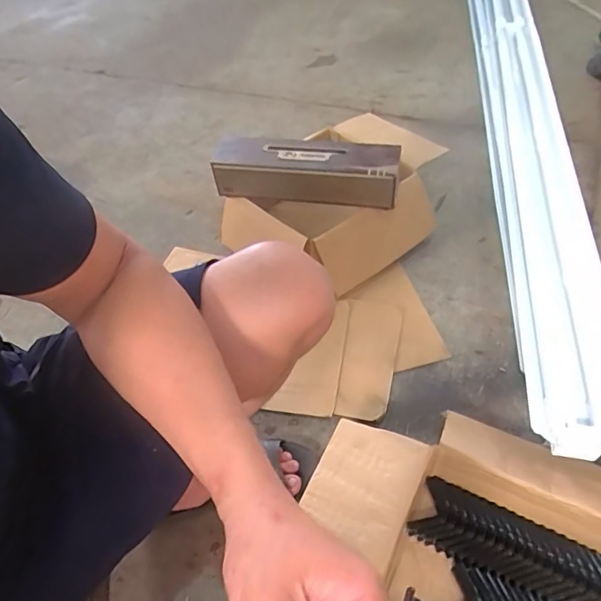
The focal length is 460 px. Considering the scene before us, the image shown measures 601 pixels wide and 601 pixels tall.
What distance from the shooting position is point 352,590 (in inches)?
9.27

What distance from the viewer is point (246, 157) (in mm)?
1024

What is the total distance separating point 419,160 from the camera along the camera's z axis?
106.8cm

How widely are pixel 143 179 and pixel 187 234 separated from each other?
43.2cm

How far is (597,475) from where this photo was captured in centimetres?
61.5

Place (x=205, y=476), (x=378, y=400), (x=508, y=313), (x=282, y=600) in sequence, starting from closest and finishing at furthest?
(x=282, y=600), (x=205, y=476), (x=378, y=400), (x=508, y=313)

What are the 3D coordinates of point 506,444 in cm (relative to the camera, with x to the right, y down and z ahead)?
(29.6, 20.7, 65.8)

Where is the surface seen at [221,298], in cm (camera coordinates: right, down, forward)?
(-7.4, -0.2, 42.6)

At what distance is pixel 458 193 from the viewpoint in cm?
121.2

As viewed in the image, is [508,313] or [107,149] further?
[107,149]

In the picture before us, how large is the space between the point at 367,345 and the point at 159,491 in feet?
1.640

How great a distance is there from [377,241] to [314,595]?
810mm

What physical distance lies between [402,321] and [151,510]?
612 millimetres

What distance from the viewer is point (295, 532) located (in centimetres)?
25.8

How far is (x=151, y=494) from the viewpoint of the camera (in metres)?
0.457

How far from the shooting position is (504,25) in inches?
59.41

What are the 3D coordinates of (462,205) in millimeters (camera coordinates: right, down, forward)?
(411, -242, 1162)

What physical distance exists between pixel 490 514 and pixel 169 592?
0.468 metres

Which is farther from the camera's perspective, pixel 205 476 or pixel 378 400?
pixel 378 400

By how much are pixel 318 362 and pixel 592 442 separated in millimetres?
438

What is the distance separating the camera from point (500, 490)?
0.620 meters

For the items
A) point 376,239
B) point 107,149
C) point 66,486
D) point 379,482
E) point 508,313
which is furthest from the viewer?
point 107,149
